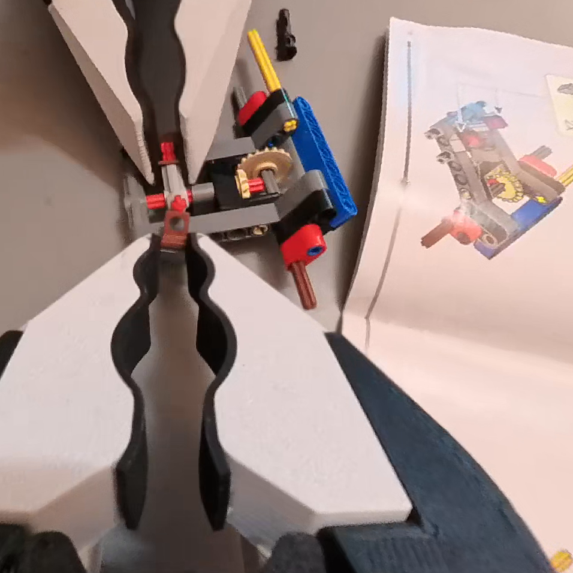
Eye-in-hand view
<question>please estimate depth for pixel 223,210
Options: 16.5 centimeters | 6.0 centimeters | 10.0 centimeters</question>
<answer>16.5 centimeters</answer>
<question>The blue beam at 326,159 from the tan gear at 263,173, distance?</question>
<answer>2.1 centimeters</answer>
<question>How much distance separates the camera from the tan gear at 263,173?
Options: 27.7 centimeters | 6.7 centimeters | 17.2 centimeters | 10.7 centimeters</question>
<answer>17.2 centimeters</answer>
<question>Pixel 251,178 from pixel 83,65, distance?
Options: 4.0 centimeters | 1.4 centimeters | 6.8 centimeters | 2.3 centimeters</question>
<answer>6.8 centimeters</answer>
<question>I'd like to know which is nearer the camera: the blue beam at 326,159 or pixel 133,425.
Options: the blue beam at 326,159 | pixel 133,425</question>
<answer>pixel 133,425</answer>
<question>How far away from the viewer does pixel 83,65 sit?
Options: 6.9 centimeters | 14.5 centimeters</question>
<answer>14.5 centimeters</answer>
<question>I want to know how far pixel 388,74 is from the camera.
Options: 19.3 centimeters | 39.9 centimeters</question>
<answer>19.3 centimeters</answer>
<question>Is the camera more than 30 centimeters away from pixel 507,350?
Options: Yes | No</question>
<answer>No</answer>
